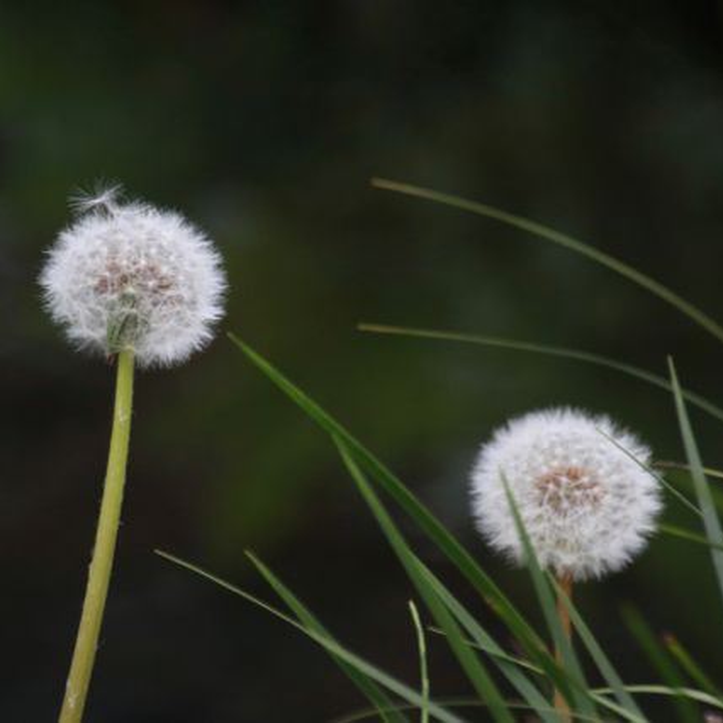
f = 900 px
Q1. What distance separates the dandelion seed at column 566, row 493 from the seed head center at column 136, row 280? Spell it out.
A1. twelve centimetres

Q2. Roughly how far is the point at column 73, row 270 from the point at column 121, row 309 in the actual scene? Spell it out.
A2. two centimetres

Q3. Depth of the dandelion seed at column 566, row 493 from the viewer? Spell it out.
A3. twenty-two centimetres

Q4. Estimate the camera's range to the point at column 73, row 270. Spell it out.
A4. twenty centimetres

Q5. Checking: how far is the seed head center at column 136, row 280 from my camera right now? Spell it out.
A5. nineteen centimetres

